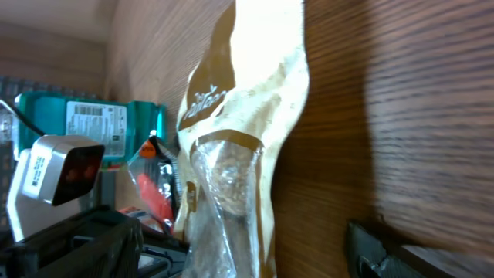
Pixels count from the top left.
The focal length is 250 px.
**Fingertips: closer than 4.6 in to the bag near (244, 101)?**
Yes

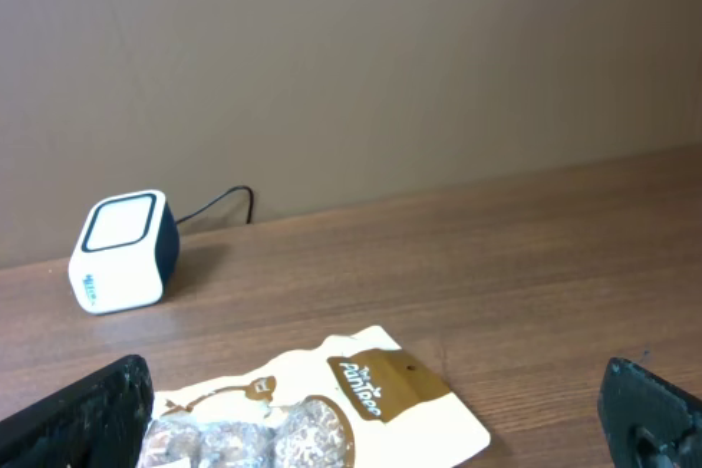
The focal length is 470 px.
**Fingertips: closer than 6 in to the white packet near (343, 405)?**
No

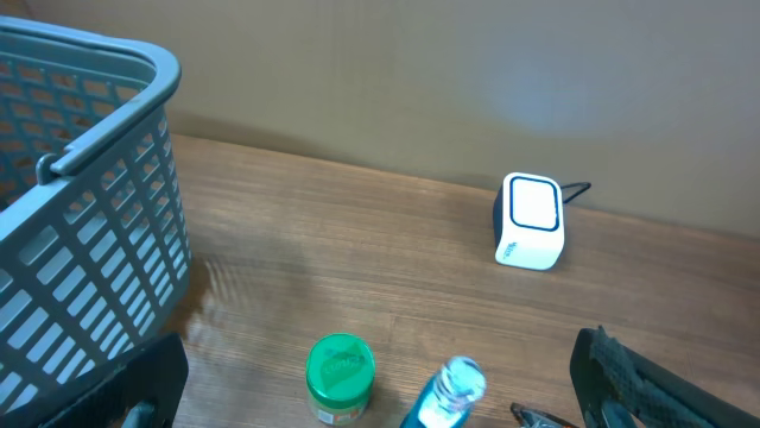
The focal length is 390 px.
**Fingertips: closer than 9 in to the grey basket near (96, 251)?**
No

